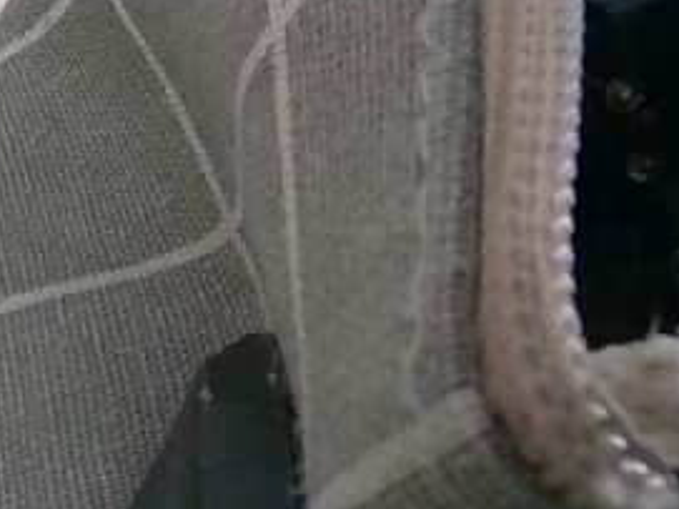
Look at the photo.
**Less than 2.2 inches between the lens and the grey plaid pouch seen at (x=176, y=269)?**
no

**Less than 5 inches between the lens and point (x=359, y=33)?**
yes

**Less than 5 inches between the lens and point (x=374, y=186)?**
yes

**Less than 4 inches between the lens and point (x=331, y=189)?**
yes

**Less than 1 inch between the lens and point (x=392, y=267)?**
no

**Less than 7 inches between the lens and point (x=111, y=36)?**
yes

